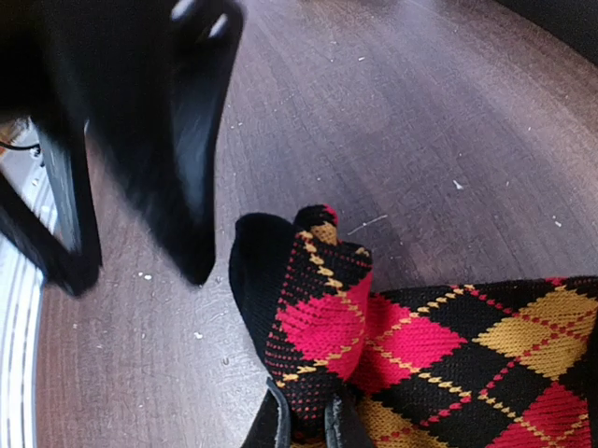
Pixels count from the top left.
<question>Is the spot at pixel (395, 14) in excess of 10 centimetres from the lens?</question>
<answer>Yes.</answer>
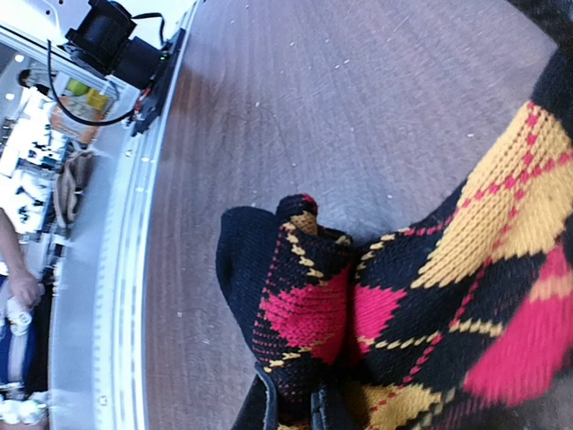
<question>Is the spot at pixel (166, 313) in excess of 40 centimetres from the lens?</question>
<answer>No.</answer>
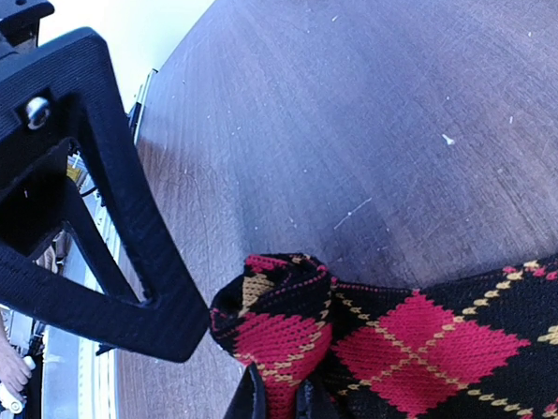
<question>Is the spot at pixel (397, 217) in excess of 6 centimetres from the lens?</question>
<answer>Yes.</answer>
